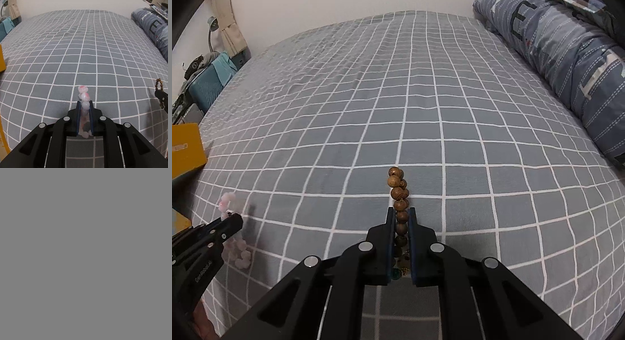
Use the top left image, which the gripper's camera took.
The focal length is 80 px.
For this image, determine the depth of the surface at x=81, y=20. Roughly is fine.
approx. 46cm
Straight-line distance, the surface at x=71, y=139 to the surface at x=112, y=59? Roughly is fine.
approx. 24cm
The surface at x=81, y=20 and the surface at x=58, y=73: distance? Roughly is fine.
approx. 54cm
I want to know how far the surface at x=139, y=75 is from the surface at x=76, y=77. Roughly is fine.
approx. 19cm
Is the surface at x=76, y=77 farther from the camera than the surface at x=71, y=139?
yes
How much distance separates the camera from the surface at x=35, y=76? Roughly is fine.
approx. 18cm
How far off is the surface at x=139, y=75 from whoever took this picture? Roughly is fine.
approx. 20cm
